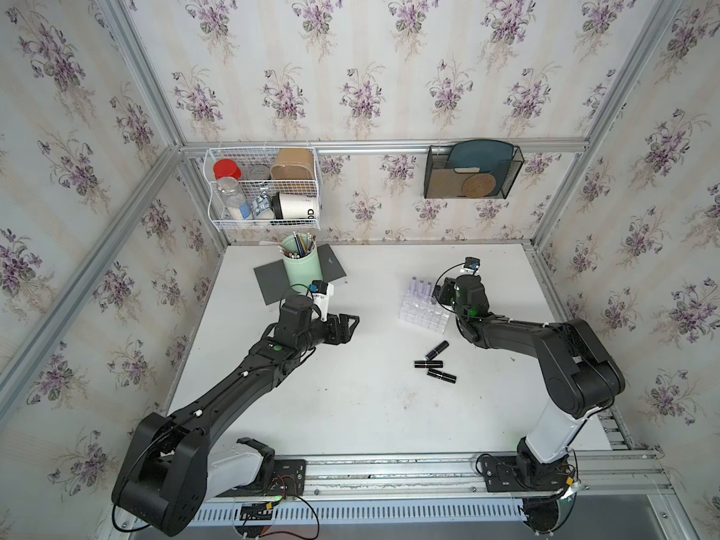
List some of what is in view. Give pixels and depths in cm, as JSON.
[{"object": "clear plastic bottle", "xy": [229, 191], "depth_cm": 85.9}, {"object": "white wire basket", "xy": [269, 187], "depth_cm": 96.1}, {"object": "white black cylinder", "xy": [284, 206], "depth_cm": 93.6}, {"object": "red lid jar", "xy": [223, 167], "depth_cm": 93.8}, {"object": "green pen cup", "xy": [301, 256], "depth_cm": 91.9}]
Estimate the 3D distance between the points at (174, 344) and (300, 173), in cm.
61.9
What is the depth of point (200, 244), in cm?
111.0
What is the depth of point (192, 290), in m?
1.065
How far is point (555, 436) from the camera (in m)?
0.581
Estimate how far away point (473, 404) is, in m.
0.853
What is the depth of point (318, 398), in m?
0.879
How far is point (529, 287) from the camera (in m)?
1.108
